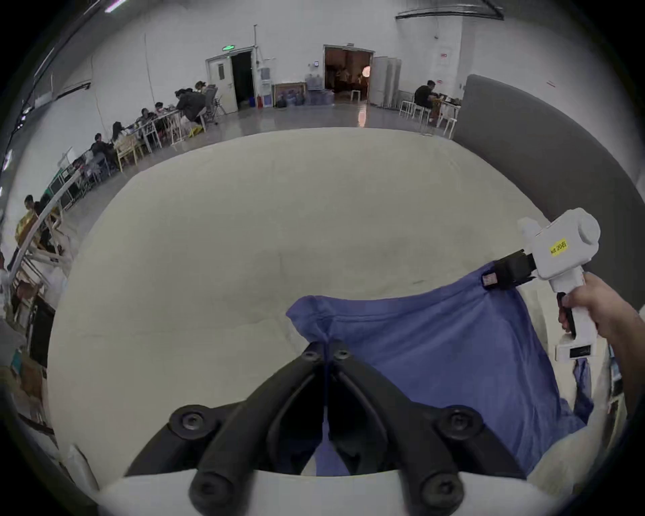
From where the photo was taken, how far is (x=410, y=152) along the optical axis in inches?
23.88

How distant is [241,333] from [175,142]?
4.802 meters

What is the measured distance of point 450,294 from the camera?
242 mm

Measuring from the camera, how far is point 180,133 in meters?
2.719

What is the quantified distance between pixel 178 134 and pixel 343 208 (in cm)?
481.8

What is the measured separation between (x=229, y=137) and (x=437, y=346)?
3364mm

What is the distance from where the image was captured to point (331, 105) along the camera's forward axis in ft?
14.185

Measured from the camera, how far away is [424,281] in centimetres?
25.3

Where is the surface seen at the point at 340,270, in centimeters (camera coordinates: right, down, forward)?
(2.5, 1.7, 27.4)

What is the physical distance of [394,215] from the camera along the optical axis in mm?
355

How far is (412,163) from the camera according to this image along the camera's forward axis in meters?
0.535

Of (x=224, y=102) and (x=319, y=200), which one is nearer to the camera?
(x=319, y=200)

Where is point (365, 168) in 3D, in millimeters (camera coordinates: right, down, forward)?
(117, -246, 479)

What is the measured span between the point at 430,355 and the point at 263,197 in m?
0.404

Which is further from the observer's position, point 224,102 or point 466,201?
point 224,102

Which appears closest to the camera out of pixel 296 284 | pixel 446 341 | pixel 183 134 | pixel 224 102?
pixel 446 341

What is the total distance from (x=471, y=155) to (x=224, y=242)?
1.164 m

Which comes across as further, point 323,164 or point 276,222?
point 323,164

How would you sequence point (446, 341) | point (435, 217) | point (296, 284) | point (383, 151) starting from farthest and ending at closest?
point (383, 151) → point (435, 217) → point (296, 284) → point (446, 341)

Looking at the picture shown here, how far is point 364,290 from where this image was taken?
25.2 centimetres

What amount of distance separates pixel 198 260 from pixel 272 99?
6.133 meters

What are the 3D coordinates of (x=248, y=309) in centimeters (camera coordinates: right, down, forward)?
(-9.8, 6.8, 23.4)

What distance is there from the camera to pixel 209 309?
23.1 cm
